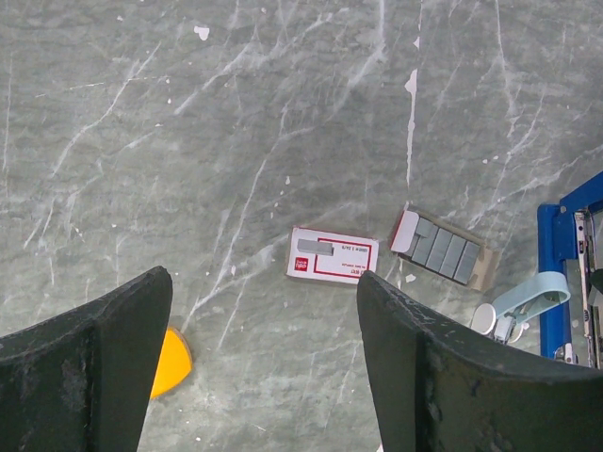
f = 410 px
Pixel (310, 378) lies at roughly 32.2 cm from the camera.
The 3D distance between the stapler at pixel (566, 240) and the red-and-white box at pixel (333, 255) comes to 19.8 cm.
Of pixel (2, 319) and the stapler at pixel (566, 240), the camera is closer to pixel (2, 319).
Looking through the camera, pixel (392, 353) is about 10.3 cm away.
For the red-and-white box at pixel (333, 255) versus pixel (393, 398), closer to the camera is pixel (393, 398).
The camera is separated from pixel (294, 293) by 32.3 cm.
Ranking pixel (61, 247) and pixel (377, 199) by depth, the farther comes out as pixel (377, 199).
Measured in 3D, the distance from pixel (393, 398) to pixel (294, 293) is 22.3 cm.
